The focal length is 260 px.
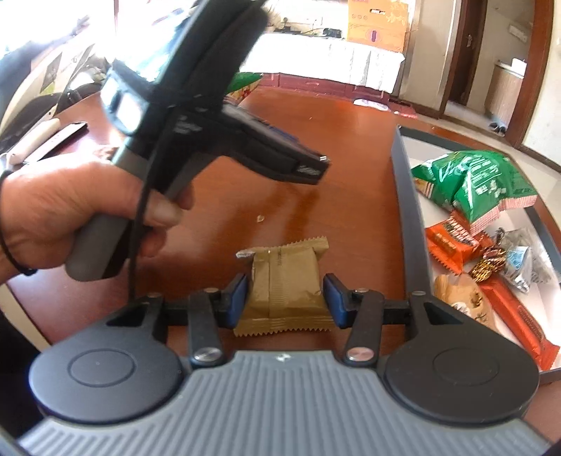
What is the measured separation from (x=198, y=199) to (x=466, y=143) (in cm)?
48.4

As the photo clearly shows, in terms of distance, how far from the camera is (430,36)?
4.960 feet

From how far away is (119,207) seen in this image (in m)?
0.11

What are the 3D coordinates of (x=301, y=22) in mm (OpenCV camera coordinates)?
(142, -1703, 1801)

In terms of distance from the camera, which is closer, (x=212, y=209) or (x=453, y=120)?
(x=212, y=209)

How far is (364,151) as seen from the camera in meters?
0.34

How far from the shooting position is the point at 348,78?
167.6cm

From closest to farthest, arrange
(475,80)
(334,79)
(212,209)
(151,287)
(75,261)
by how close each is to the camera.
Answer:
1. (75,261)
2. (151,287)
3. (212,209)
4. (334,79)
5. (475,80)

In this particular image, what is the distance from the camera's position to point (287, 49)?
5.394 ft

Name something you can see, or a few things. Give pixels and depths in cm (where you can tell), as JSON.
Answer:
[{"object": "crumb", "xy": [259, 219], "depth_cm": 23.0}, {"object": "tan snack packet", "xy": [286, 286]}, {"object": "phone", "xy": [59, 139]}]

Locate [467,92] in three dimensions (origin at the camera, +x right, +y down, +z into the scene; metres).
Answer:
(2.430, -1.671, 2.526)

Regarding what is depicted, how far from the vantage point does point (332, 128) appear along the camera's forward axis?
0.39 meters

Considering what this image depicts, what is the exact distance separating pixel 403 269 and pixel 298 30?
237.3cm

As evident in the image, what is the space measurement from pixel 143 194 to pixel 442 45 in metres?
2.44

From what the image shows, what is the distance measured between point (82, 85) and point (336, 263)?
161.8 cm

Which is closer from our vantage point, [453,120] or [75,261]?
[75,261]

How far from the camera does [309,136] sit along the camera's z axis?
0.36 metres

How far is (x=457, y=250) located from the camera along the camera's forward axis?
0.18 meters
